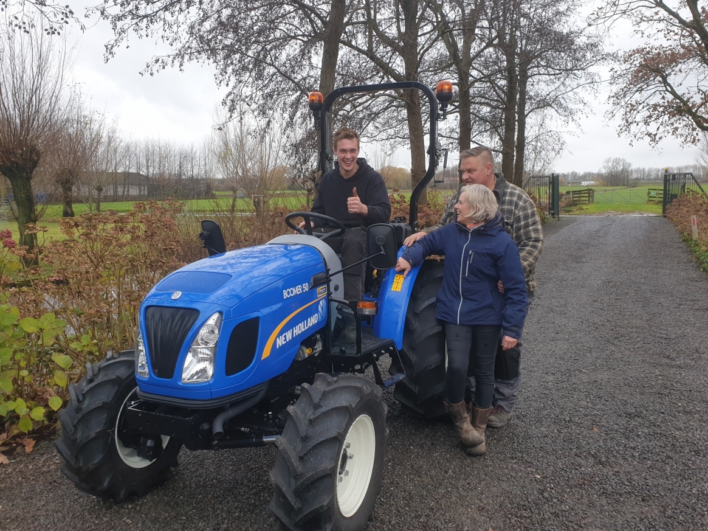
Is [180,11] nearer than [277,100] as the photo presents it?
Yes

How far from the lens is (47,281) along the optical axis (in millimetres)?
4599

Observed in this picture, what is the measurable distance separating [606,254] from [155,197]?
11.3m

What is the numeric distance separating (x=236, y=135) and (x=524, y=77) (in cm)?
1065

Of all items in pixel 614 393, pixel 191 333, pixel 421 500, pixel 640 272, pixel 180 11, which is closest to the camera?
pixel 191 333

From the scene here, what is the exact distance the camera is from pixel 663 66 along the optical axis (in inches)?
642

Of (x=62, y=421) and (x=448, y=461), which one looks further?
(x=448, y=461)

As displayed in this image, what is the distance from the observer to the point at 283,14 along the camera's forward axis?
9525 mm

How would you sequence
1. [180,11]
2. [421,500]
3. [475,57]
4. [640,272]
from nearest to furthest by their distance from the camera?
[421,500]
[180,11]
[640,272]
[475,57]

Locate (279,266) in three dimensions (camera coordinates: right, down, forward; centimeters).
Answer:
(-39, 1, 296)

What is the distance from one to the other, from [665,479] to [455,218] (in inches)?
80.2

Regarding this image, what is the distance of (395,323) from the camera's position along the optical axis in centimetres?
360

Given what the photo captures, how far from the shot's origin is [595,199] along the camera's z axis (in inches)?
1636

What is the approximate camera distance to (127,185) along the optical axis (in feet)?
105

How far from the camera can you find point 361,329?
12.4ft

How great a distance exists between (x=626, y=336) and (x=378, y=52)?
864cm

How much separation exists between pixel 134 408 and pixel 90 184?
21.7 m

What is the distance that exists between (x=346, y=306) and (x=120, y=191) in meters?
34.2

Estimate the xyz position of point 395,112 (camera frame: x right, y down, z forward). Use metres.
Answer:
(1.09, -3.99, 14.62)

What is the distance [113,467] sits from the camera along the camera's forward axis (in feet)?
9.49

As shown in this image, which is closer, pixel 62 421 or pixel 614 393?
pixel 62 421

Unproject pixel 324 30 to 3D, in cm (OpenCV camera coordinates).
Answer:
(-49, -394, 941)

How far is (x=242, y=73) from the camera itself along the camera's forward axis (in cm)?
1023
